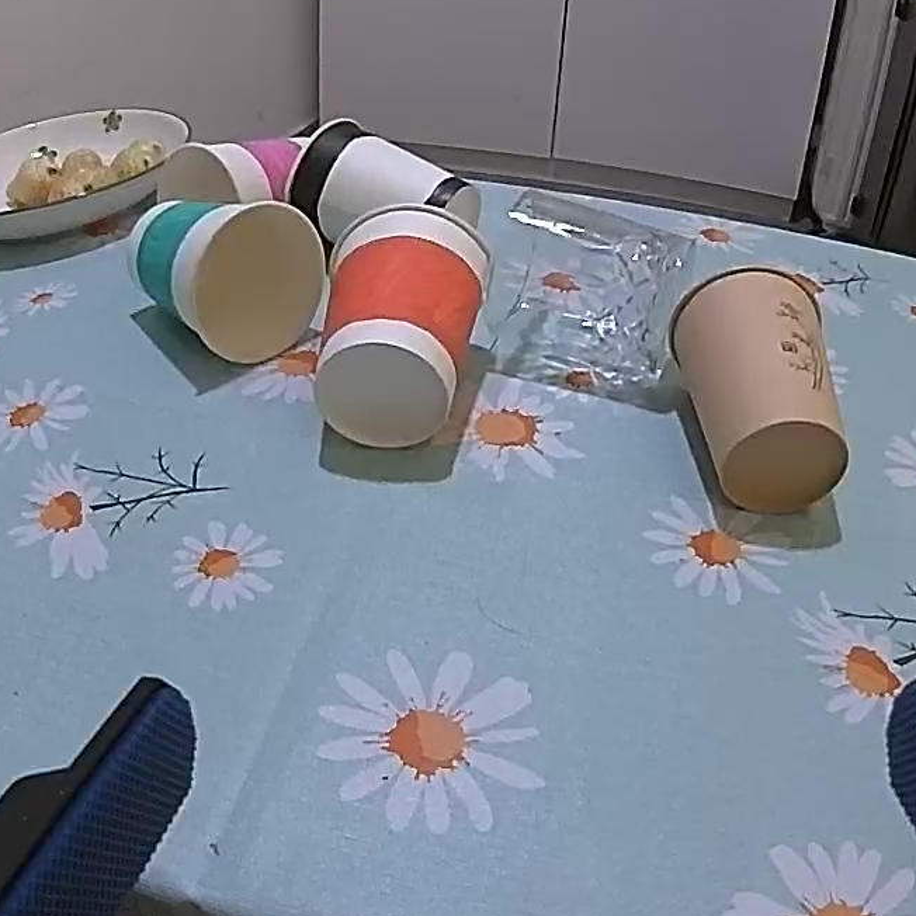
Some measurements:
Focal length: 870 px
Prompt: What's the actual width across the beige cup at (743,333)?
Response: 5.5 centimetres

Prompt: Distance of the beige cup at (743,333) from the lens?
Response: 33.4 centimetres

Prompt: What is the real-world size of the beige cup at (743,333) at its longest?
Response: 10.4 centimetres

